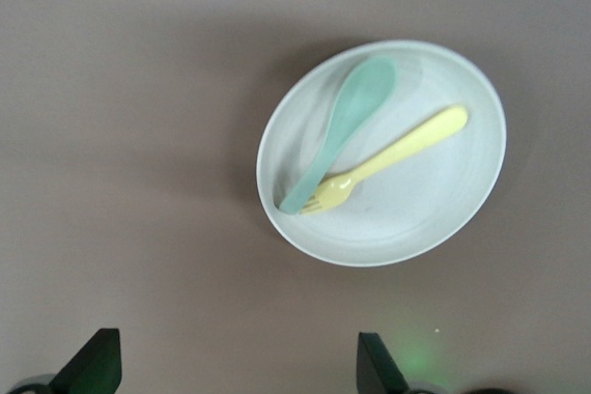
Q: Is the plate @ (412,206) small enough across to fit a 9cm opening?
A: no
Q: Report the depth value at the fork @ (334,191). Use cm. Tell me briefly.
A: The fork @ (334,191) lies at roughly 35.2cm from the camera.
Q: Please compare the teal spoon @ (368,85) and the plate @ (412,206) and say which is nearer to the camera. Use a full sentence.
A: Of the teal spoon @ (368,85) and the plate @ (412,206), the shallower in depth is the teal spoon.
